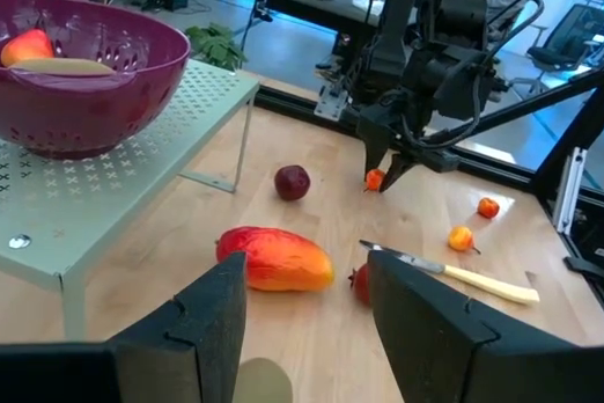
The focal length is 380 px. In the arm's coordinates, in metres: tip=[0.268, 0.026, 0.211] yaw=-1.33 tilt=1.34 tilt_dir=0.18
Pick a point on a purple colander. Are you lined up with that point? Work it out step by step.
Purple colander: at (65, 115)
Going straight down, the gripper lands: below the picture
Offset right in the picture ≈ -0.108 m
Offset up in the picture ≈ 0.089 m
Picture right, in the arm's axes = (cos(yaw), sin(yaw)) = (cos(-1.33), sin(-1.33)) = (0.238, -0.971)
Picture up, in the arm's axes = (-sin(yaw), cos(yaw)) = (0.971, 0.238)
Move = offset right × picture right + offset up × picture up = -0.108 × (0.238, -0.971) + 0.089 × (0.971, 0.238) = (0.061, 0.126) m
Goal = tip + move = (0.268, 0.026) + (0.061, 0.126) = (0.329, 0.152) m
Length of the move = √(0.061² + 0.126²) = 0.140 m
Lined up (within 0.02 m)? 0.140 ≥ 0.02, so no
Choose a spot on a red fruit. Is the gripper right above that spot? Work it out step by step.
Red fruit: at (292, 176)
Going straight down, the gripper lands: below the picture
Offset right in the picture ≈ 0.054 m
Offset up in the picture ≈ 0.339 m
Picture right, in the arm's axes = (cos(yaw), sin(yaw)) = (cos(-1.33), sin(-1.33)) = (0.238, -0.971)
Picture up, in the arm's axes = (-sin(yaw), cos(yaw)) = (0.971, 0.238)
Move = offset right × picture right + offset up × picture up = 0.054 × (0.238, -0.971) + 0.339 × (0.971, 0.238) = (0.342, 0.028) m
Goal = tip + move = (0.268, 0.026) + (0.342, 0.028) = (0.610, 0.054) m
Length of the move = √(0.342² + 0.028²) = 0.343 m
Lined up (within 0.02 m)? 0.343 ≥ 0.02, so no
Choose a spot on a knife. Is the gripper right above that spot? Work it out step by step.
Knife: at (523, 294)
Going straight down, the gripper lands: below the picture
Offset right in the picture ≈ 0.335 m
Offset up in the picture ≈ 0.218 m
Picture right, in the arm's axes = (cos(yaw), sin(yaw)) = (cos(-1.33), sin(-1.33)) = (0.238, -0.971)
Picture up, in the arm's axes = (-sin(yaw), cos(yaw)) = (0.971, 0.238)
Move = offset right × picture right + offset up × picture up = 0.335 × (0.238, -0.971) + 0.218 × (0.971, 0.238) = (0.291, -0.273) m
Goal = tip + move = (0.268, 0.026) + (0.291, -0.273) = (0.559, -0.247) m
Length of the move = √(0.291² + (-0.273)²) = 0.399 m
Lined up (within 0.02 m)? 0.399 ≥ 0.02, so no
